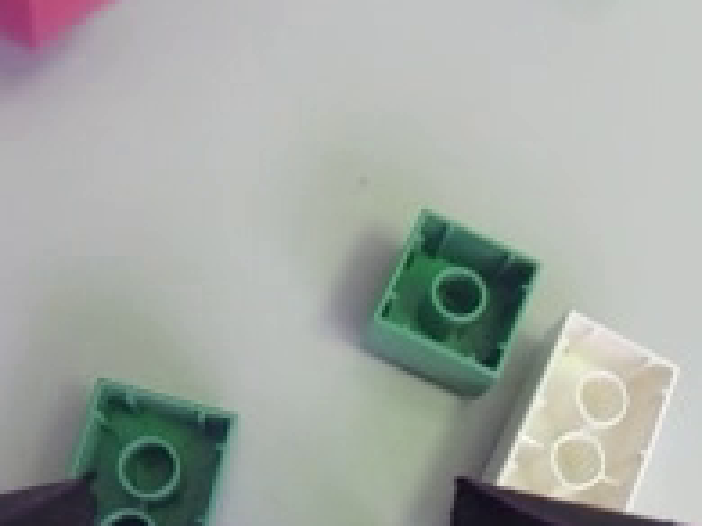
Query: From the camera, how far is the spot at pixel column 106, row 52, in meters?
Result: around 0.227 m
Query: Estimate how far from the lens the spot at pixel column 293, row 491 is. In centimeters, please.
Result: around 18.4 cm
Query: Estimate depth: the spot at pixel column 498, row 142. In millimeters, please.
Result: around 229 mm
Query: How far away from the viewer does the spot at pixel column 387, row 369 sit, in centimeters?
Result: around 19.9 cm
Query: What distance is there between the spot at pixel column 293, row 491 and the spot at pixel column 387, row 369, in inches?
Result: around 1.5 in
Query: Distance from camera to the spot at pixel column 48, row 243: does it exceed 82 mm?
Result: yep
